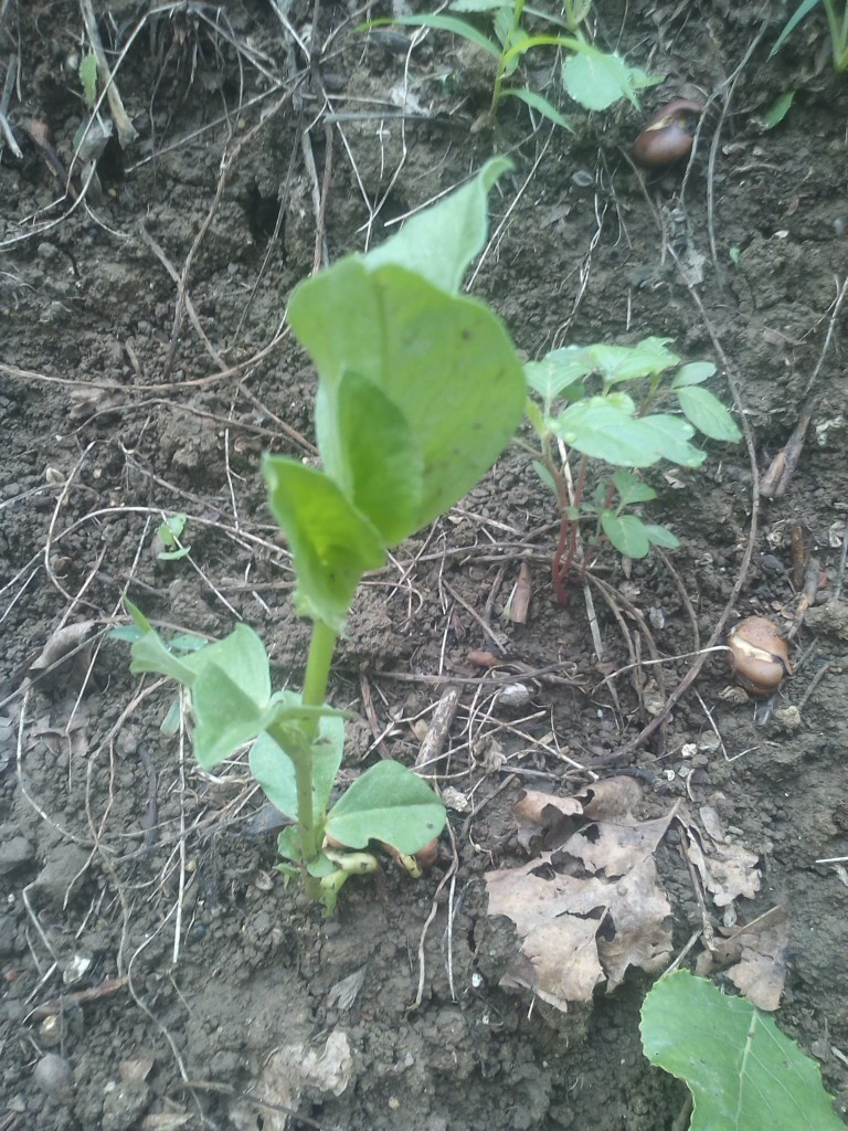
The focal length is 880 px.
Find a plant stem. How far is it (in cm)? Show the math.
Pixel: (309, 737)
Endpoints: (309, 886), (318, 621)
Span in the image = √((318 − 309)² + (886 − 621)²) = 265 px
Actual span ≈ 5.4 cm
Depth = focal length × actual span ÷ span in the image = 880 × 5.4 ÷ 265 = 17.9 cm
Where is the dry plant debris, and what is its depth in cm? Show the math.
Pixel: (585, 895)
Endpoints: (563, 1010), (611, 780)
Span in the image = √((611 − 563)² + (1010 − 780)²) = 235 px
Actual span ≈ 6.4 cm
Depth = focal length × actual span ÷ span in the image = 880 × 6.4 ÷ 235 = 24.0 cm
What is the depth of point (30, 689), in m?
0.28
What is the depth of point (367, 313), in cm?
14.0
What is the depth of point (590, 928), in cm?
23.2
